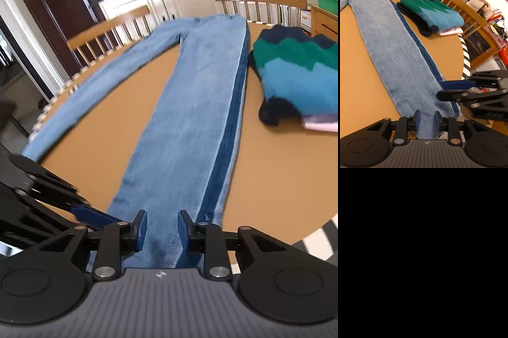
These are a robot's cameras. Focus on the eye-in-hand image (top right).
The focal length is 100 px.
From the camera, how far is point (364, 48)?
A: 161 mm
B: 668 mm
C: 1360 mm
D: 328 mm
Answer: A
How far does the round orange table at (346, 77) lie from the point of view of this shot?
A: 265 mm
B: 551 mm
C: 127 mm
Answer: C
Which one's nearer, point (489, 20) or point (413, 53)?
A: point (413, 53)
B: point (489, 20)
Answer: A
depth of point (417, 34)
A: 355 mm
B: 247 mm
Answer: B
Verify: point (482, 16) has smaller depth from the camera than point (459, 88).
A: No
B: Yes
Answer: A
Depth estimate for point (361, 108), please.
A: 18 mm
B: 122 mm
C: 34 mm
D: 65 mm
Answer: B
